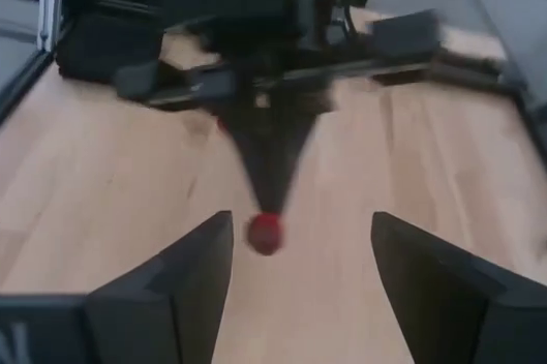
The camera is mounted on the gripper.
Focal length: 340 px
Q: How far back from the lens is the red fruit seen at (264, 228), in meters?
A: 0.168
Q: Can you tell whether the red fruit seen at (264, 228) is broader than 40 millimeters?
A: no
